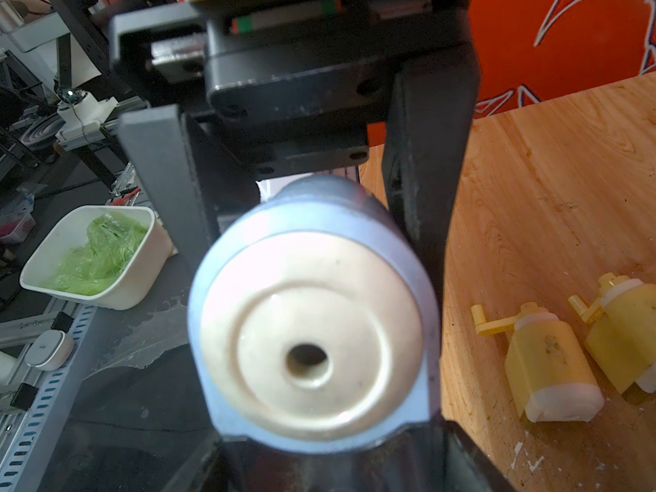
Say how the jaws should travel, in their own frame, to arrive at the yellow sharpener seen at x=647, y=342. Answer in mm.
right: 238; down: 82; forward: 136
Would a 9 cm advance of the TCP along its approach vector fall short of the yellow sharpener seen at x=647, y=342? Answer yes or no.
yes
